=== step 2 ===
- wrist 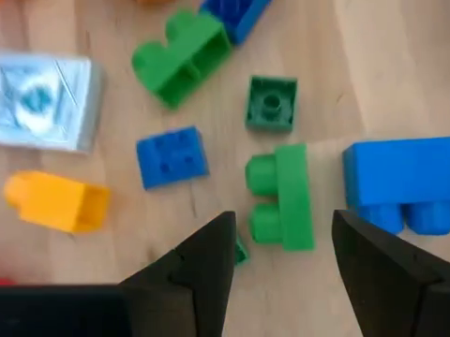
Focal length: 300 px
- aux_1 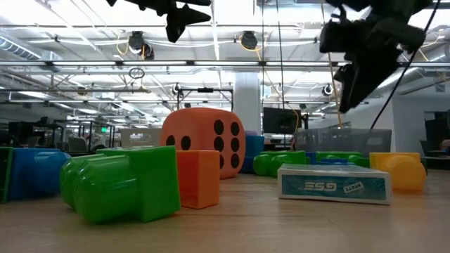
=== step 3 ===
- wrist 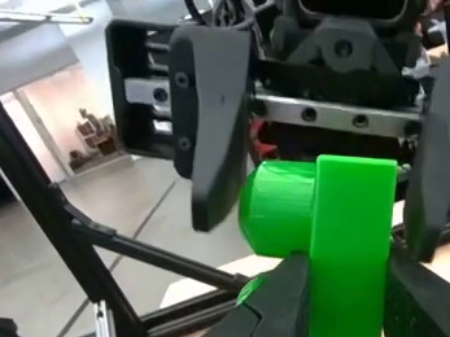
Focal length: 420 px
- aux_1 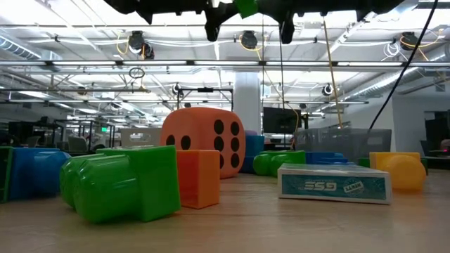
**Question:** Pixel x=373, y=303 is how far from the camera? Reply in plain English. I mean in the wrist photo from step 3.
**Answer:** It's roughly 4 inches from the lens.

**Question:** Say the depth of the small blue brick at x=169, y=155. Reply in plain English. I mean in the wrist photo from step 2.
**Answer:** About 8 inches.

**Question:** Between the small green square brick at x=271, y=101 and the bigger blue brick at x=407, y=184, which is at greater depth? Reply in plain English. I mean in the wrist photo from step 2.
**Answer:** The small green square brick, by depth.

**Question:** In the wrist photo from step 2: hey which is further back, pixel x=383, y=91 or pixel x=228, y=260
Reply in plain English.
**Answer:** Probably pixel x=383, y=91.

